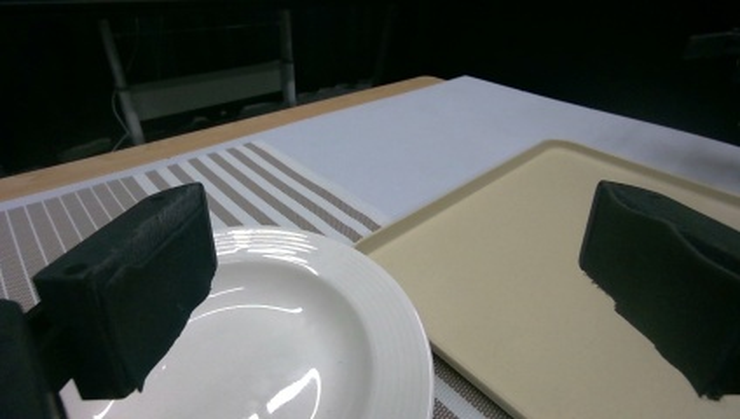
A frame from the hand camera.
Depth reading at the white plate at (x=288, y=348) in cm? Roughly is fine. I'd estimate 22 cm.
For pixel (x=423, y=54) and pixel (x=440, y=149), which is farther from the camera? Probably pixel (x=423, y=54).
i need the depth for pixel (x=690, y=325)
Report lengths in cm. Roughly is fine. It's 7 cm away.
